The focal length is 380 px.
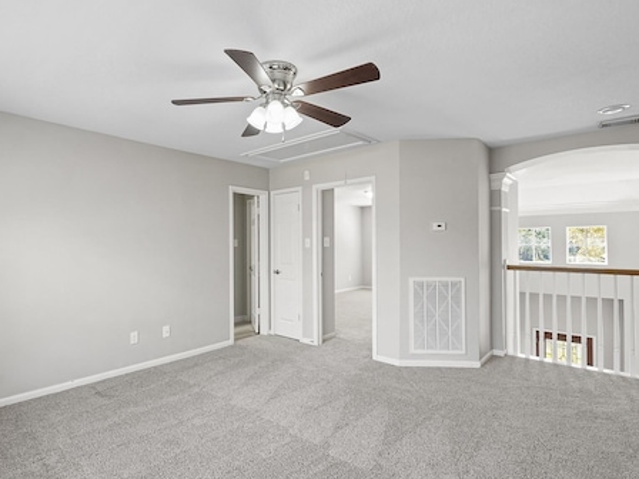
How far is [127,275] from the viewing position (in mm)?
3756

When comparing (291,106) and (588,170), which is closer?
(291,106)

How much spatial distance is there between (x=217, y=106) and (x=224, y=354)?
289cm

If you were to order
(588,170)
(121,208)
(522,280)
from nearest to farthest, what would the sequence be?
1. (121,208)
2. (588,170)
3. (522,280)

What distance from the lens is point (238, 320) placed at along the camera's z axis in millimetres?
6284

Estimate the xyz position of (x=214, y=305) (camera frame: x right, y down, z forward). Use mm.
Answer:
(-1357, 848, 4723)

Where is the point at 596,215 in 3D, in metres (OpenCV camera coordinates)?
(6.64, -0.55, 10.51)

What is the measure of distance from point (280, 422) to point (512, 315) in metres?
3.47

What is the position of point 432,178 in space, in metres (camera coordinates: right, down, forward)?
(1.18, -0.65, 4.40)

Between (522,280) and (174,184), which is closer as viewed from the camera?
(174,184)

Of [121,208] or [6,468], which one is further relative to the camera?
[121,208]

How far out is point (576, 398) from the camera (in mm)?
3576

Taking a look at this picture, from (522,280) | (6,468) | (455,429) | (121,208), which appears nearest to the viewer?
(6,468)

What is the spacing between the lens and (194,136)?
3785 millimetres

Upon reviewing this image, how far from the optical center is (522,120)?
150 inches

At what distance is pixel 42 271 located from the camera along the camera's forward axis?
3084mm

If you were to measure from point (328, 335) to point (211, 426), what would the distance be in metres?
2.84

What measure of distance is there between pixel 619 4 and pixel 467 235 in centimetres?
254

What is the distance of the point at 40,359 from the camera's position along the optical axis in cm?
305

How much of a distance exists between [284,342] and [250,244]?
1.82m

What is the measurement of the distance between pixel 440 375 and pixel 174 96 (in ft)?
11.7

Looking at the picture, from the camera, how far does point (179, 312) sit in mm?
4278

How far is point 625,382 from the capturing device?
13.3 feet
